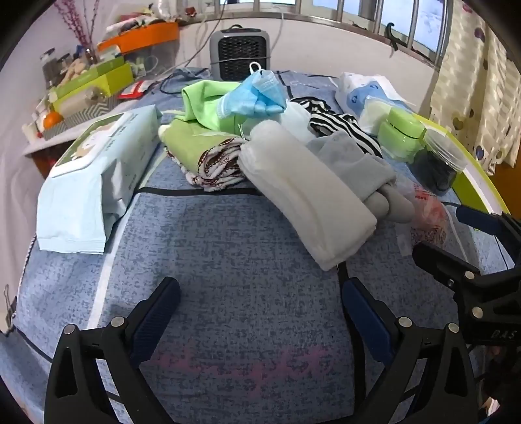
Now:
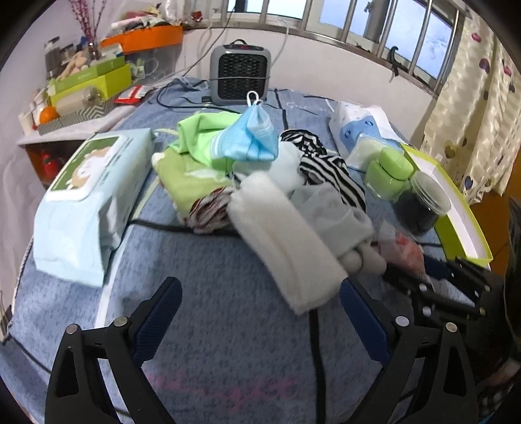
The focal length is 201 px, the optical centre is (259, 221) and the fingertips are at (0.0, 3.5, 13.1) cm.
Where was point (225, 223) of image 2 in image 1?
[237, 179]
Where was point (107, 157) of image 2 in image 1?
[112, 129]
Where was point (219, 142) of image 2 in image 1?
[225, 101]
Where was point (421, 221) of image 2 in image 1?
[439, 179]
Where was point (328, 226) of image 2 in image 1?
[348, 167]
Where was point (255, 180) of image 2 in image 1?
[265, 126]
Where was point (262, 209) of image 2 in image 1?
[274, 153]
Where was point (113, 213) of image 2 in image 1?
[118, 178]
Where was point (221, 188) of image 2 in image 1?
[230, 139]
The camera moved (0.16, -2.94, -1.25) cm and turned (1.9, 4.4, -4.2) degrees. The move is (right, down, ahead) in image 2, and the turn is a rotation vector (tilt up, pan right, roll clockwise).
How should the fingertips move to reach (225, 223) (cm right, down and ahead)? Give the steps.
Same point in image 1: (237, 179)
Lens distortion: small
Without the rotation = (237, 179) rotated by (-1.9, -4.4, 4.2) degrees = (224, 183)
Shift in y = 183 - 223 = -40 px
Pixels from centre = 183 - 221 = -38 px
Depth = (focal length * move down - pixels from centre * move ahead) / shift = (201 * (-2.94) - (-38) * (-1.25)) / (-40) = (-590.94 - 47.5) / (-40) = -638.44 / (-40) = 16.0 cm
Right of the camera = (x - centre x) * depth / focal length = (225 - 259) * 16.0 / 201 = -2.7 cm
Down from the camera = (y - centre y) * depth / focal length = (223 - 221) * 16.0 / 201 = 0.2 cm
From the fingertips = (right, down, depth) - fingertips = (-2.7, 0.2, 16.0) - (0.0, 3.5, 13.1) = (-2.7, -3.3, 2.9) cm
Would the fingertips close on that exact spot? no
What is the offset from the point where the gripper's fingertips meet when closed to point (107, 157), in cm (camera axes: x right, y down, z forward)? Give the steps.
Same point in image 1: (112, 129)
Lens distortion: too large to triangulate
Depth by eye ≈ 13.1 cm
Right of the camera ≈ -13.3 cm
Down from the camera ≈ -5.6 cm
From the fingertips = (right, down, depth) - fingertips = (-13.3, -5.6, 13.1) - (0.0, 3.5, 13.1) = (-13.3, -9.1, 0.0) cm
Would the fingertips close on that exact spot? no
